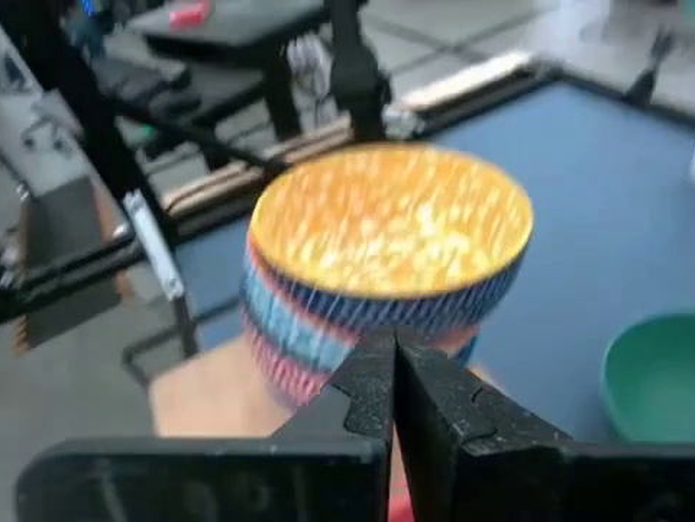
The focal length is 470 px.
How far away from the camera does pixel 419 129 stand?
0.82 metres

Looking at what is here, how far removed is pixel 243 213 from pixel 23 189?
2503 millimetres

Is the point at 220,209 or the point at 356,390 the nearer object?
the point at 356,390

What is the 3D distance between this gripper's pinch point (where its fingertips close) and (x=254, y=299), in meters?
0.10

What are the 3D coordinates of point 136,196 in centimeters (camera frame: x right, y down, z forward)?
(-30.2, -9.2, 66.8)

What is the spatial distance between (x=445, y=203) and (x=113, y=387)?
162.8 centimetres

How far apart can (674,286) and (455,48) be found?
9.657ft

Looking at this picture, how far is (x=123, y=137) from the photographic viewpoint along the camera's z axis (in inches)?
24.56

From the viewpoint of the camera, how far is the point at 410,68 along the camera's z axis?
115.90 inches

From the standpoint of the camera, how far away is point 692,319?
371 millimetres

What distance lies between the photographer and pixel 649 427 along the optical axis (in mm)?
366

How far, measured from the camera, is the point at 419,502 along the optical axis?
0.08 meters

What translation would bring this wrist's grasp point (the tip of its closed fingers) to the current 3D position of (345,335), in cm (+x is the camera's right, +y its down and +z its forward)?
(-1.2, 0.8, 6.3)

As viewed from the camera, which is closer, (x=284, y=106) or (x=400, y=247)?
(x=400, y=247)

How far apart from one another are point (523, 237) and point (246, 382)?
20.6cm

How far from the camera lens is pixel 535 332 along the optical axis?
0.47 m

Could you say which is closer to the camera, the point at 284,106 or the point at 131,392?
the point at 284,106

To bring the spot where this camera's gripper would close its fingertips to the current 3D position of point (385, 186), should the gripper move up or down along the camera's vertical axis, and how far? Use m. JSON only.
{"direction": "up", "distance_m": 0.060}

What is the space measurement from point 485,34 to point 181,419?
3.46 meters

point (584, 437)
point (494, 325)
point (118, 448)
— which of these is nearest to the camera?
point (118, 448)

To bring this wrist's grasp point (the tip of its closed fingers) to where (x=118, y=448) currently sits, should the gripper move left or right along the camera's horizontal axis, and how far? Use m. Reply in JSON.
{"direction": "left", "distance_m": 0.028}

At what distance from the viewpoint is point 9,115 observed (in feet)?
9.00

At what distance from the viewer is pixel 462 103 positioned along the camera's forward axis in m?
0.87

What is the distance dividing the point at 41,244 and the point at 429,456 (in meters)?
2.58

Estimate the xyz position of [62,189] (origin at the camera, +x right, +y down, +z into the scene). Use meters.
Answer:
(-1.586, -0.400, 2.591)

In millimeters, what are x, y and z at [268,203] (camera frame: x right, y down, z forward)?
(-36, -26, 215)

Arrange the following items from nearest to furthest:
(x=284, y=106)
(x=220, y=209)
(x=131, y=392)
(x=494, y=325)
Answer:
1. (x=494, y=325)
2. (x=220, y=209)
3. (x=284, y=106)
4. (x=131, y=392)
